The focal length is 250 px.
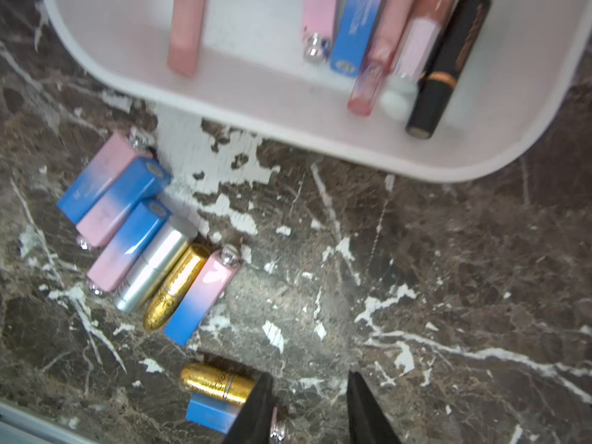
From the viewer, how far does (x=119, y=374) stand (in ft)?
0.74

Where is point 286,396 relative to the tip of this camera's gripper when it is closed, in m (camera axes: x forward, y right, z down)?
(0.117, -0.013, 0.087)

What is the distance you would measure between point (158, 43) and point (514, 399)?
14.51 inches

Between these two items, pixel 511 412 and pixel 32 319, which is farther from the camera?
pixel 32 319

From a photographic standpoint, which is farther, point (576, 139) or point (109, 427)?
point (109, 427)

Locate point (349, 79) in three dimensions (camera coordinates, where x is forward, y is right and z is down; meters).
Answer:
(0.169, 0.037, -0.091)

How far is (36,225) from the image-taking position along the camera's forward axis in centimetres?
21.3

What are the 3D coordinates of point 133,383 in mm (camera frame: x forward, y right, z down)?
(225, -142, 132)

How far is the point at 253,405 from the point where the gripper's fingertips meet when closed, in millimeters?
28

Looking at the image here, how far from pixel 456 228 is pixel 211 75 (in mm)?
205

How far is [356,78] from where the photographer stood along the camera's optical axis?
0.16 m

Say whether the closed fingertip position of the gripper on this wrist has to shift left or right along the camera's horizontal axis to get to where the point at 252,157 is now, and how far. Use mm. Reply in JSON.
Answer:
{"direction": "left", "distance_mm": 38}

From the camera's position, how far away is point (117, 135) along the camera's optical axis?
0.575 ft

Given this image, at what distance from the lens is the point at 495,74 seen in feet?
0.47

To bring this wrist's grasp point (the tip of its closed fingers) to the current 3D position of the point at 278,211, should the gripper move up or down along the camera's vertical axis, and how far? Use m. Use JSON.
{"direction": "up", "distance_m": 0.058}

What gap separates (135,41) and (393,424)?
1.067 feet

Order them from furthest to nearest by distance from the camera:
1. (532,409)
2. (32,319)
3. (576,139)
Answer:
(32,319) → (532,409) → (576,139)

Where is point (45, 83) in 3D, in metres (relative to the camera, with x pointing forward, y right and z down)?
(0.196, -0.186, -0.097)

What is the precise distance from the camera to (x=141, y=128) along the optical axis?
19.3 centimetres

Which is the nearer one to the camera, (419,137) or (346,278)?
(419,137)

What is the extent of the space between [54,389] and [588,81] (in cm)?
47.8

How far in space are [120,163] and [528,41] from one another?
25.2 centimetres

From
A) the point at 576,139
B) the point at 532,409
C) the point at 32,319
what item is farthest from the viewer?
the point at 32,319

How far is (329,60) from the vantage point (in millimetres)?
168

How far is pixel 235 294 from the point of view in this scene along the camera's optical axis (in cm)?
20.4

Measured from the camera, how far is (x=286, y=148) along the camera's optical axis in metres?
0.18

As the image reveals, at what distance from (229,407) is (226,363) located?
30 mm
